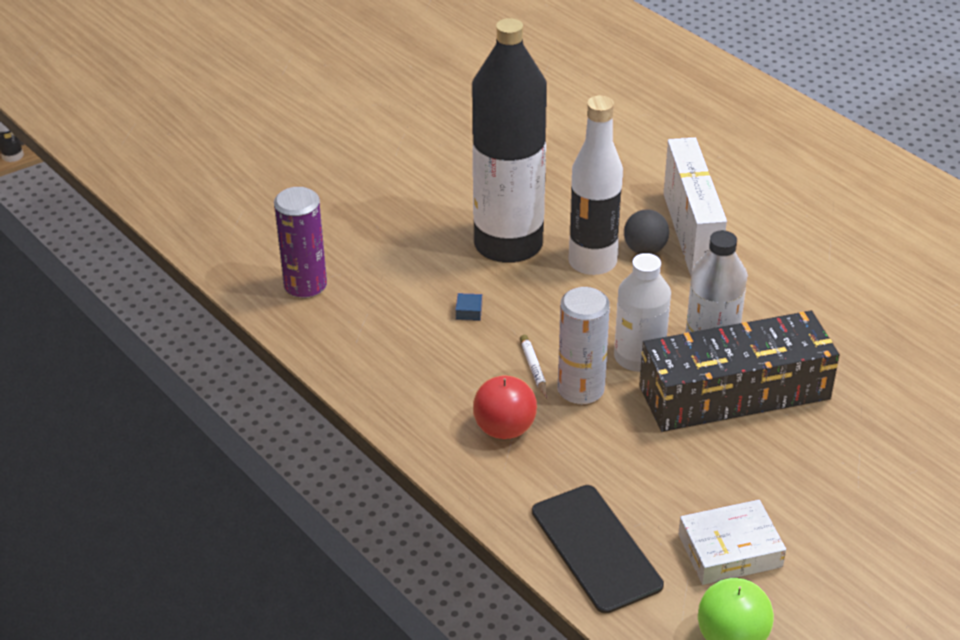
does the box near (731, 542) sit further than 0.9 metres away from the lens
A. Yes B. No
A. Yes
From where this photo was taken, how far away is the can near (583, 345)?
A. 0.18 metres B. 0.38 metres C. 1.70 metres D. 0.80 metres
C. 1.70 metres
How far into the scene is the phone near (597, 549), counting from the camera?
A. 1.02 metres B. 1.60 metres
B. 1.60 metres
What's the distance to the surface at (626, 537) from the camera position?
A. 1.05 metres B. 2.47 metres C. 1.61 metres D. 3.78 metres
C. 1.61 metres
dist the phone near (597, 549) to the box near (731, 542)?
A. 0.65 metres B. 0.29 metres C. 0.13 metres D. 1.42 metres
C. 0.13 metres
